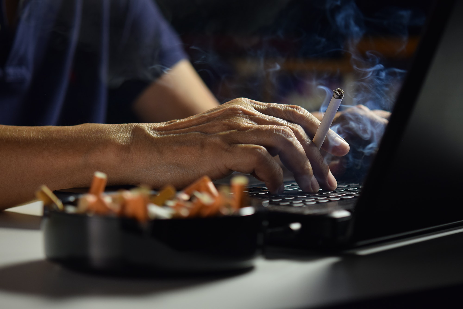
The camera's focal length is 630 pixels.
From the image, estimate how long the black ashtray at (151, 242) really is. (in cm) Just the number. 13
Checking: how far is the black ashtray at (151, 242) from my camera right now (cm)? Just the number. 38
